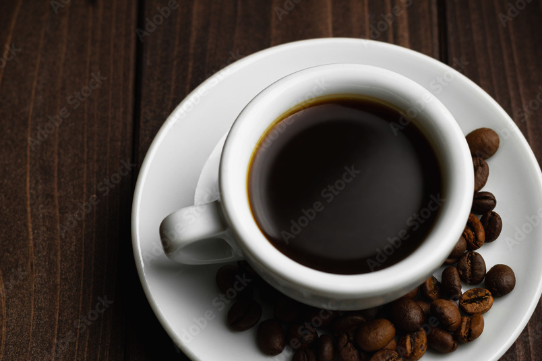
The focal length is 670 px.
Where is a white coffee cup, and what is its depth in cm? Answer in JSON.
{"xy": [284, 271], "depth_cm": 19.1}
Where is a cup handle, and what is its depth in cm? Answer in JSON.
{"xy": [199, 236], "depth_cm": 19.7}
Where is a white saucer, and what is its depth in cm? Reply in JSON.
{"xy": [199, 284], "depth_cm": 22.7}
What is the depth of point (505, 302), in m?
0.219
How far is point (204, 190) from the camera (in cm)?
23.3
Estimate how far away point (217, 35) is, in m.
0.288
